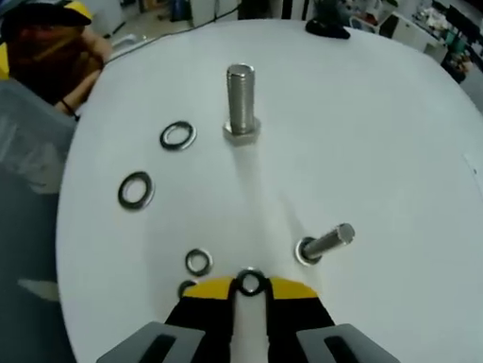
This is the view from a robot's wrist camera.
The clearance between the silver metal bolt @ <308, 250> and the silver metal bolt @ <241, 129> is 8.9 cm.
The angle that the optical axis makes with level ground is 62°.
